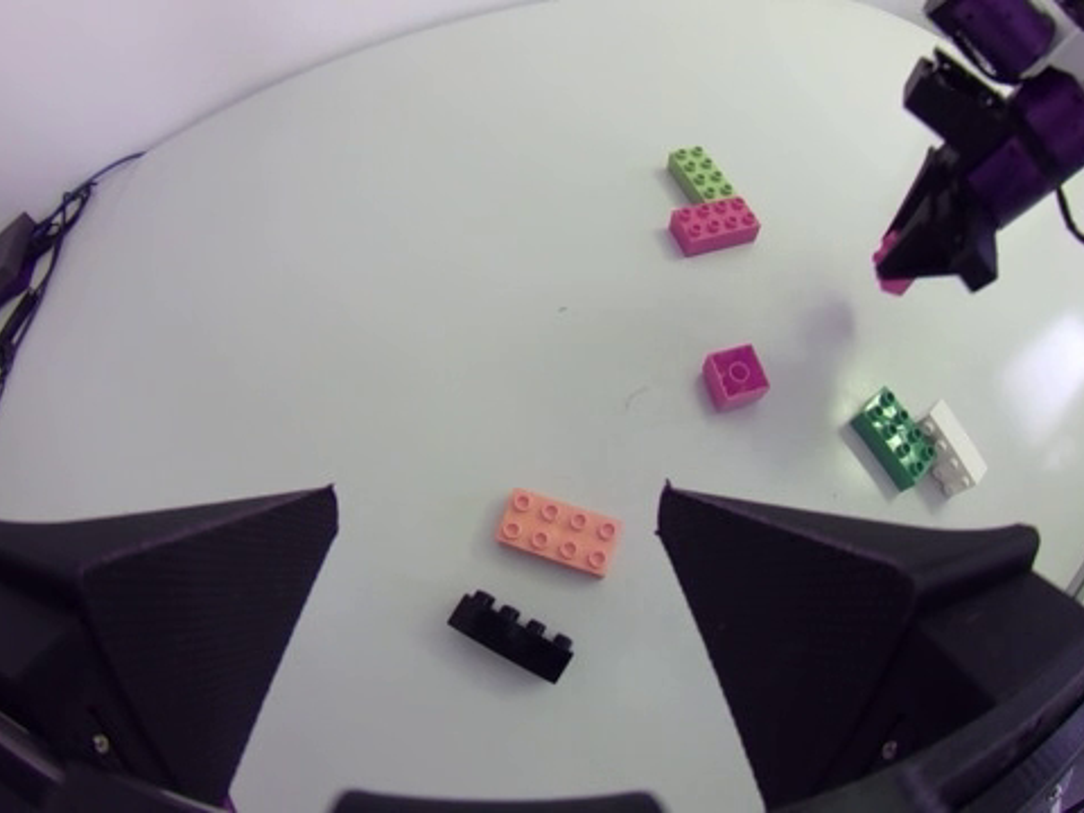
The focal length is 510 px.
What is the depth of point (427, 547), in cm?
28.4
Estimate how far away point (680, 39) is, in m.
0.495
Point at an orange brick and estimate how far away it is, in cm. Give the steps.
Pixel: (549, 529)
Edge pixels: (504, 513), (614, 550)
Size in the image = sqrt((614 - 504)^2 + (550 - 513)^2) = 116 px
Physical size ≈ 6.2 cm
Distance from the camera = focal length * physical size / size in the image = 510 * 6.2 / 116 = 27.3 cm
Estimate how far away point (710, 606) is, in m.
0.085
